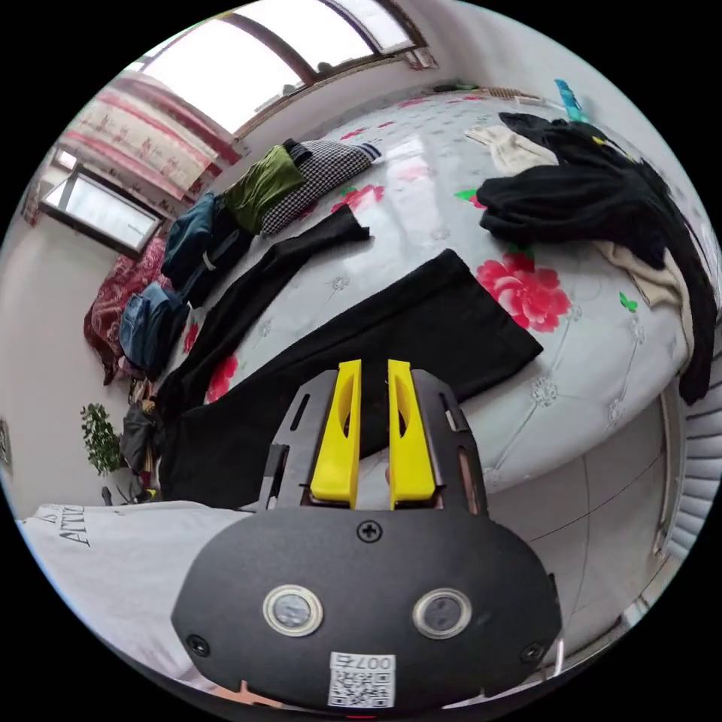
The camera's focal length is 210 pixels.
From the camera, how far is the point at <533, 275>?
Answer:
~0.255 m.
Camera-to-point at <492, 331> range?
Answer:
~0.255 m.
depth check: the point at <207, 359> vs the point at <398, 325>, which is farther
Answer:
The point at <207, 359>.
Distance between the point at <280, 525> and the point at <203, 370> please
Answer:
~0.682 m.
